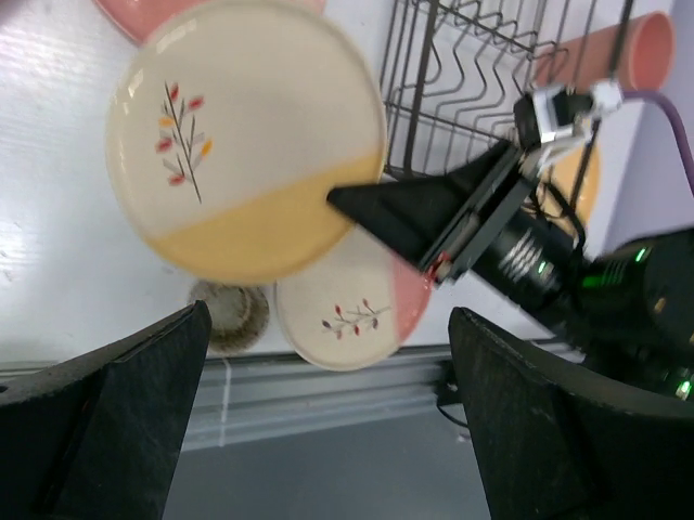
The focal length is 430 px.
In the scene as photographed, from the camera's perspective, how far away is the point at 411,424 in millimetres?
597

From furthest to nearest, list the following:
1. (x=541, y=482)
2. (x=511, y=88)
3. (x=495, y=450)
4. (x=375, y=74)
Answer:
1. (x=511, y=88)
2. (x=375, y=74)
3. (x=495, y=450)
4. (x=541, y=482)

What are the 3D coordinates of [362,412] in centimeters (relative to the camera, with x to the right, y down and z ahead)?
(2.2, 19.2, 54.6)

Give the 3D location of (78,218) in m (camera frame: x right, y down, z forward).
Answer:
(-0.214, -0.036, 0.337)

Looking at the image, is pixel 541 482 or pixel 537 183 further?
pixel 537 183

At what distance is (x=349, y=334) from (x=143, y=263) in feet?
0.778

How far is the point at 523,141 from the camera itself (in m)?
0.290

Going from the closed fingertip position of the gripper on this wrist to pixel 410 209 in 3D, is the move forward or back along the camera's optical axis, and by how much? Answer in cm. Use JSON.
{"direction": "forward", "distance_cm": 13.4}

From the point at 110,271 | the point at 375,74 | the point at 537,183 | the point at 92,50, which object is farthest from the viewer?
the point at 375,74

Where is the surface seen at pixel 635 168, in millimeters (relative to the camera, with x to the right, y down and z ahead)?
(511, -166, 738)

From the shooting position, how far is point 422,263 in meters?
0.278

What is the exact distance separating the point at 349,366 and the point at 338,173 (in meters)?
0.279

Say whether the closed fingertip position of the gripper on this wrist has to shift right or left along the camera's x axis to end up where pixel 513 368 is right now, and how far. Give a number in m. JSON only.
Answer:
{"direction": "right", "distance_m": 0.042}

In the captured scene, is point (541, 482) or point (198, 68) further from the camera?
point (198, 68)

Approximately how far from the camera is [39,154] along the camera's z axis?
0.315 m

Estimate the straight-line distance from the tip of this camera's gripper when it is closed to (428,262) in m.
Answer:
0.141

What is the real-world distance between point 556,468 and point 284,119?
0.265 metres

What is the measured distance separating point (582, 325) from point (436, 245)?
9.8cm

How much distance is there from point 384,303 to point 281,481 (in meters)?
0.246

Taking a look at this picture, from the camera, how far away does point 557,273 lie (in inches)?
10.63

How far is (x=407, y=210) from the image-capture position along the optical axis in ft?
0.933

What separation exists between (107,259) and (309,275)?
190 mm

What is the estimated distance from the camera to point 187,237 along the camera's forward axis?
11.77 inches

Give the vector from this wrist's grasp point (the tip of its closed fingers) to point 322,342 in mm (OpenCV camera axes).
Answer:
(-20, 73, 332)

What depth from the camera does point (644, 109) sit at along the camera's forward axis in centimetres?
73.0

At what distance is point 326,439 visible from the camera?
0.525m

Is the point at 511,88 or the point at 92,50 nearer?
the point at 92,50
